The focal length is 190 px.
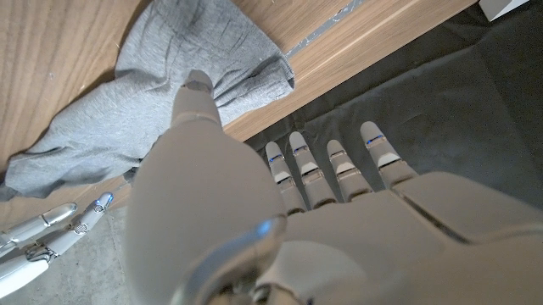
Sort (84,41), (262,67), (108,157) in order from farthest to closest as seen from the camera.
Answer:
(108,157) → (262,67) → (84,41)

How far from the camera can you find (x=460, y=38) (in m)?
0.392

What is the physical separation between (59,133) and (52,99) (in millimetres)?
47

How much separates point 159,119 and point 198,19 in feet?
0.473

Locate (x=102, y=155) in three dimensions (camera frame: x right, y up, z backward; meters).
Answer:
(-0.277, 0.009, -0.306)

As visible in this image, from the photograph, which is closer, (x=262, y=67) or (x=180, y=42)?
(x=180, y=42)

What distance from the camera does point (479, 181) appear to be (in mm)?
392

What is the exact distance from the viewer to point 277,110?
0.496 meters

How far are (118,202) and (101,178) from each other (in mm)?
484

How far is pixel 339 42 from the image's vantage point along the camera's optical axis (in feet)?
1.017

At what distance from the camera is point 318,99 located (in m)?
0.527

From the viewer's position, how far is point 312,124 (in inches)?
21.25

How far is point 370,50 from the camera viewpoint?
0.383 metres

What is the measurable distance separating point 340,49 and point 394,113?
22.3 cm

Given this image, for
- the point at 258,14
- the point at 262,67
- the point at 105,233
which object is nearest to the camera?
the point at 258,14

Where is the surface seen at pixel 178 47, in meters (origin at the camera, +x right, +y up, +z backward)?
(-0.094, 0.106, -0.190)

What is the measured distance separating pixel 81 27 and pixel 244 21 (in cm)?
13.2

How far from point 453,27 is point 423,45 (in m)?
0.054

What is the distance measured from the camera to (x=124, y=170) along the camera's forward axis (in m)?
0.390

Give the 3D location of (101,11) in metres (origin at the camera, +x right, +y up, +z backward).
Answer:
(-0.127, 0.102, -0.140)

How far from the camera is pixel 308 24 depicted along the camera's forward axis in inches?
9.49

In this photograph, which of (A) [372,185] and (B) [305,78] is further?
(A) [372,185]

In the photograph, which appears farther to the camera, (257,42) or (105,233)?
(105,233)
